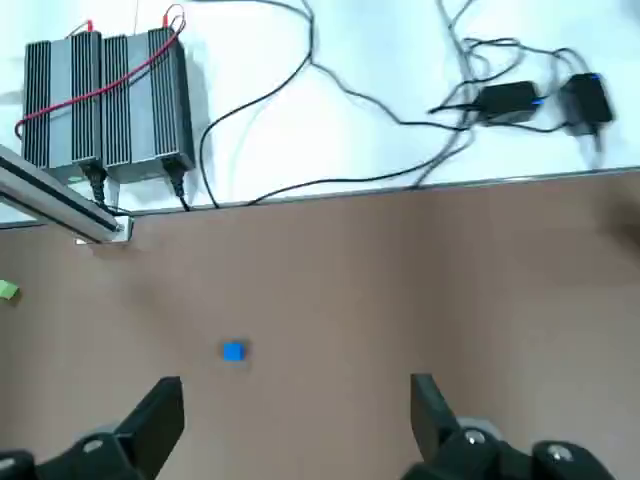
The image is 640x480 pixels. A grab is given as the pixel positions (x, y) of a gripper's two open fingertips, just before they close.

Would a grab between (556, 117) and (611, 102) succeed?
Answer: Yes

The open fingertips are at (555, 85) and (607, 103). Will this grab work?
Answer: Yes

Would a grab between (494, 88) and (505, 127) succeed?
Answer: Yes

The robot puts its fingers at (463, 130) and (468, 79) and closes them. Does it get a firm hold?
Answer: No

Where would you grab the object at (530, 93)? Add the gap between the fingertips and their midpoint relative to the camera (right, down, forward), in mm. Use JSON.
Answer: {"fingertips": [[496, 133], [499, 82]], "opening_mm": 89, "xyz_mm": [261, -198, 568]}

